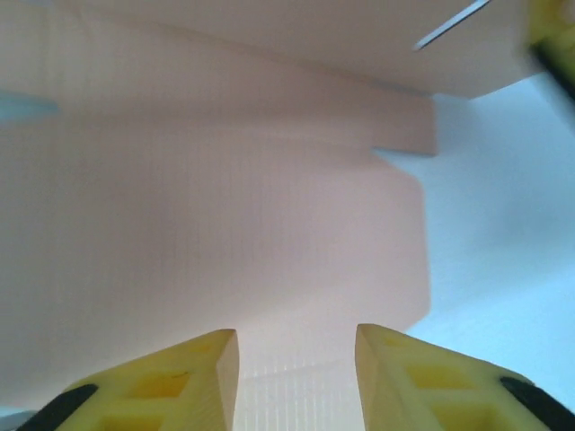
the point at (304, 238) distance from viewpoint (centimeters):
16.4
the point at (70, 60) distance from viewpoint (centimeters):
12.7
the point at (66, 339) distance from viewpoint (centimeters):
11.8
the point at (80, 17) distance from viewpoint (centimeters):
13.0
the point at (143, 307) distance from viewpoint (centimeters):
13.0
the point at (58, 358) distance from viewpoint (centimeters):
11.7
